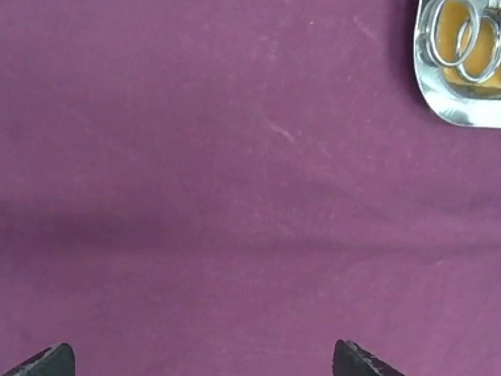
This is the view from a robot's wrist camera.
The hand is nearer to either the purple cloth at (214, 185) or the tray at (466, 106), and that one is the purple cloth.
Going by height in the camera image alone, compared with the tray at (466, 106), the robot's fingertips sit lower.
